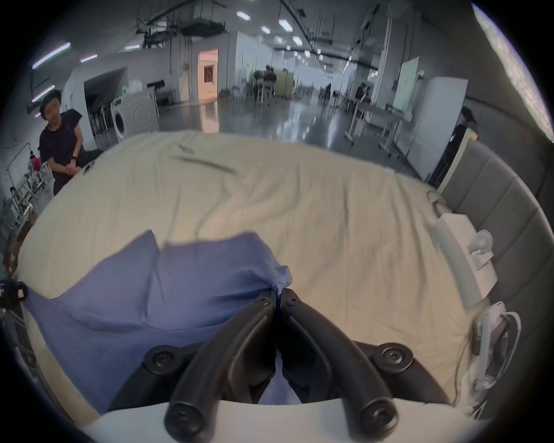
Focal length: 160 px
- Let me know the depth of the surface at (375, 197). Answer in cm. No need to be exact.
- About 43cm from the camera.
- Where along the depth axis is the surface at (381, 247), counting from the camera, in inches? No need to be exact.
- Looks like 12in.
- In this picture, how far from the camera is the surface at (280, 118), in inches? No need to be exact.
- Around 123in.
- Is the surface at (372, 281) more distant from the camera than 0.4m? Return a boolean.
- False
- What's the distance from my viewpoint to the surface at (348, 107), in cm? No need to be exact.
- Approximately 473cm.
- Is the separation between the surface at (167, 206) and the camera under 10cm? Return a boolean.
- False
